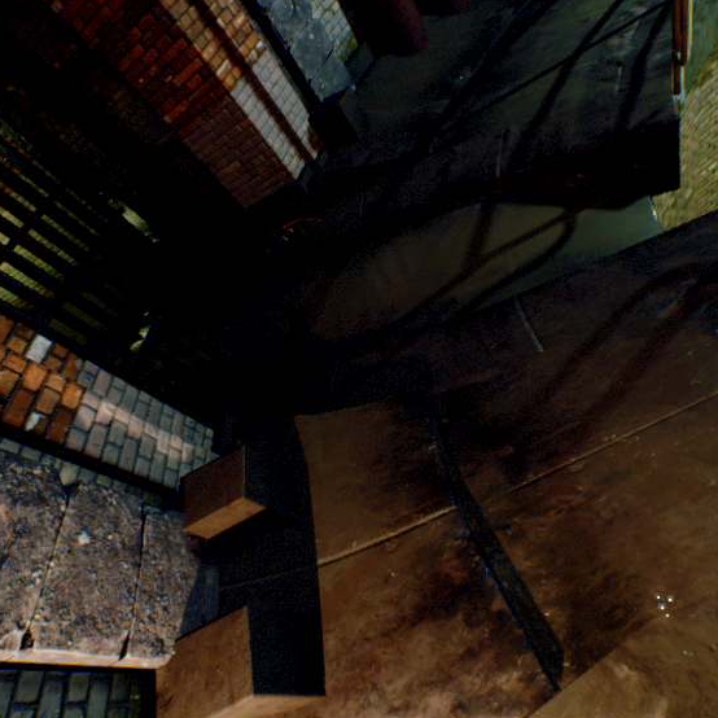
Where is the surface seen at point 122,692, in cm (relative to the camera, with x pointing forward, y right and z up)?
(169, -99, -139)

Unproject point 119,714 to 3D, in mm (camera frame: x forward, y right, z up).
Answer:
(1636, -966, -1435)

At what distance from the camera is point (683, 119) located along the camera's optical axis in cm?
477

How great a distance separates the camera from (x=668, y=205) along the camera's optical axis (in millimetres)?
5216

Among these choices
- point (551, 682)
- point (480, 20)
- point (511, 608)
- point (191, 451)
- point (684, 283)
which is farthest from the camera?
point (480, 20)

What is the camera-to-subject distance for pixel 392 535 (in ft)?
7.14

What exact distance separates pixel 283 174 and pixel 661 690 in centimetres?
513

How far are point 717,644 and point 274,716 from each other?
1.74 m

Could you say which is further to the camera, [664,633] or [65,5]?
[65,5]

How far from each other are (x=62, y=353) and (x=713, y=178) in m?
7.75

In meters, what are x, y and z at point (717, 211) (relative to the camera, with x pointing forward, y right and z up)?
(2.44, 2.05, 0.84)

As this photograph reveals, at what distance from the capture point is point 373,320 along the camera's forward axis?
3.70 metres

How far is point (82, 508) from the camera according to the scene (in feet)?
5.76

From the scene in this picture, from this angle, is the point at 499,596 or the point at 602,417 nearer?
the point at 499,596

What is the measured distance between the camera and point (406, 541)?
6.98 feet

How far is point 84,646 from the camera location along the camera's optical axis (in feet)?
4.91

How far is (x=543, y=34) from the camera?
4.44 metres

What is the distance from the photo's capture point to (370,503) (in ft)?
7.65

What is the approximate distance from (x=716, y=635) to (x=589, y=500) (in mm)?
575

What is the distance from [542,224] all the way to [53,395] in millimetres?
3539

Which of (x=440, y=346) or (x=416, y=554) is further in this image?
(x=440, y=346)

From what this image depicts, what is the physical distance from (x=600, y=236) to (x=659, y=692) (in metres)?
2.79

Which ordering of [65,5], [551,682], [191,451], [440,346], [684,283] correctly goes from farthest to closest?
[65,5] → [440,346] → [191,451] → [684,283] → [551,682]
